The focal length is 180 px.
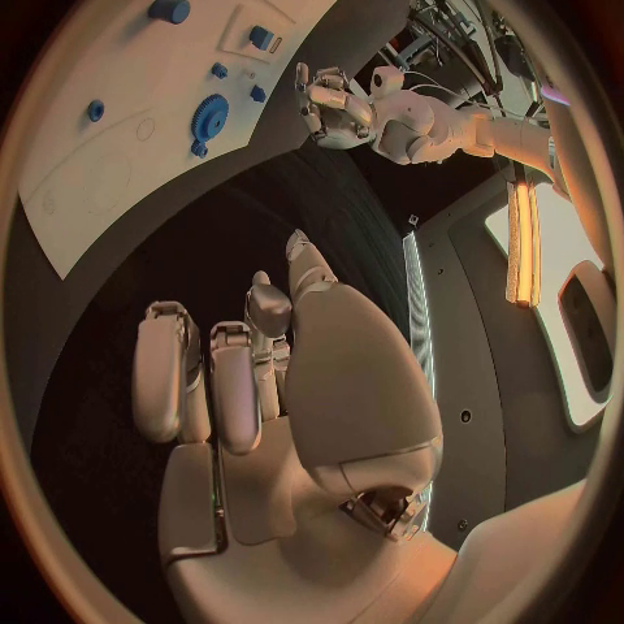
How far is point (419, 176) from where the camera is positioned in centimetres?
222.4

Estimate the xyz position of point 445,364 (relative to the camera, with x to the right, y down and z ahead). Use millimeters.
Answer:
(1121, 345, 1138)

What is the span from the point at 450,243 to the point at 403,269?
73.3 centimetres

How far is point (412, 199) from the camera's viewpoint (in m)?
2.436

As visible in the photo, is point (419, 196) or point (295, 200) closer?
point (295, 200)

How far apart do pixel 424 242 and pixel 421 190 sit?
80.1cm

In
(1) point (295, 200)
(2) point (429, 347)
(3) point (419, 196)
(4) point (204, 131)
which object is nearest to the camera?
(4) point (204, 131)

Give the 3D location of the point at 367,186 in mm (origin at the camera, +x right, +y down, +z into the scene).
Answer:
(919, -1524, 2326)

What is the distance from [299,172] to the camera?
3.332ft

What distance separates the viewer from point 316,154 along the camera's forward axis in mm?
1388

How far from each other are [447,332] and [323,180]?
4.931 ft

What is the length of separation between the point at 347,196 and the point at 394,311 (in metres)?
0.961

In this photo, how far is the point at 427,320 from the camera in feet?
4.961

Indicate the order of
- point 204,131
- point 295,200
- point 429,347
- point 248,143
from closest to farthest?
point 204,131, point 248,143, point 295,200, point 429,347

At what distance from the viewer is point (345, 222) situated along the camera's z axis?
4.133ft

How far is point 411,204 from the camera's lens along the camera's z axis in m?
2.484

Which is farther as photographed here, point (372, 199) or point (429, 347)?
point (372, 199)

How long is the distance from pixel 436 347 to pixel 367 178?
7.779ft

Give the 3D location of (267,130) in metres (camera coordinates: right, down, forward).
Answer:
(-0.097, -0.356, 0.337)

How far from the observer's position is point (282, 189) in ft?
2.657

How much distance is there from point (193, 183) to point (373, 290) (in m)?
1.199

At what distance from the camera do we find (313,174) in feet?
3.793

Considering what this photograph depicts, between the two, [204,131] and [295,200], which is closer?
[204,131]
